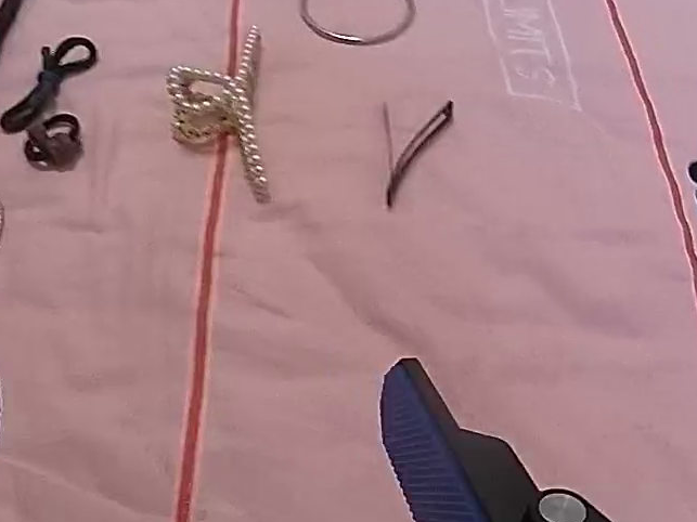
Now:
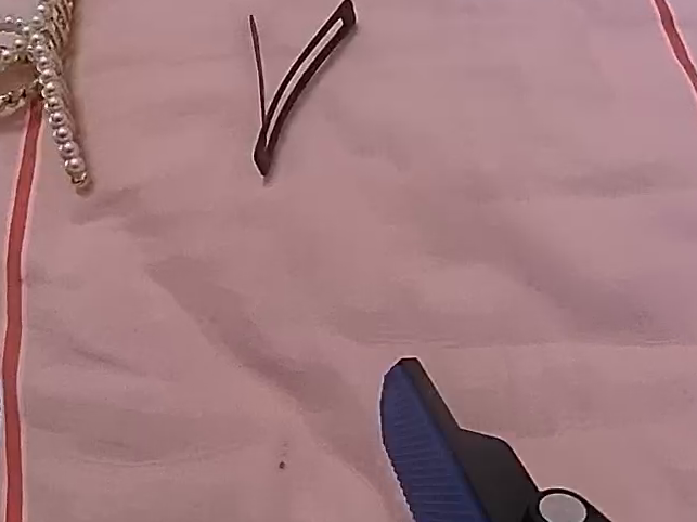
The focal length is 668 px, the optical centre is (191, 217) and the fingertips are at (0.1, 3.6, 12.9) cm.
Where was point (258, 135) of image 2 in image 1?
[387, 181]
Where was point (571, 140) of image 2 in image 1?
[583, 208]
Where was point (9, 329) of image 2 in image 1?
[202, 285]
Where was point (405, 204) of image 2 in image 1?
[477, 235]
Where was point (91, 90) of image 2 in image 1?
[268, 135]
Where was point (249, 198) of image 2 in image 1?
[377, 219]
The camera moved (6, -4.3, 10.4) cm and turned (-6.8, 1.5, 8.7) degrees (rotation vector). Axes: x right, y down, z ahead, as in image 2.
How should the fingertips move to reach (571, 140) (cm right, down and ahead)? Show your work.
In image 1: (583, 208)
Lens distortion: noticeable, but triangulation still works here
Corrected for the turn = (583, 208) rotated by (6.8, -1.5, -8.7) degrees = (553, 71)
Parallax in y = 71 - 140 = -69 px
Pixels from centre = 71 - 217 = -146 px
Depth = (focal length · move down - pixels from centre · move ahead) / parallax = (668 · (-4.3) - (-146) · 10.4) / (-69) = (-2872.4 - (-1518.4)) / (-69) = -1354 / (-69) = 19.6 cm
Right of the camera ≈ 12.7 cm
Down from the camera ≈ -2.6 cm
From the fingertips = (right, down, depth) - fingertips = (12.7, -2.6, 19.6) - (0.1, 3.6, 12.9) = (12.6, -6.2, 6.7) cm
Would the fingertips close on that exact spot? no
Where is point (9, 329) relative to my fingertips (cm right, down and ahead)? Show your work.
In image 1: (202, 285)
Lens distortion: small
Corrected for the turn = (202, 285) rotated by (6.8, -1.5, -8.7) degrees = (189, 205)
Parallax in x = 189 - 9 = 180 px
Pixels from centre = 189 - 191 = -2 px
Depth = (focal length · move right - pixels from centre · move ahead) / parallax = (668 · 6 - (-2) · 10.4) / 180 = (4008 - (-20.8)) / 180 = 4028.8 / 180 = 22.4 cm
Right of the camera ≈ -6.3 cm
Down from the camera ≈ 3.9 cm
From the fingertips = (right, down, depth) - fingertips = (-6.3, 3.9, 22.4) - (0.1, 3.6, 12.9) = (-6.4, 0.3, 9.5) cm
Would the fingertips close on that exact spot? no
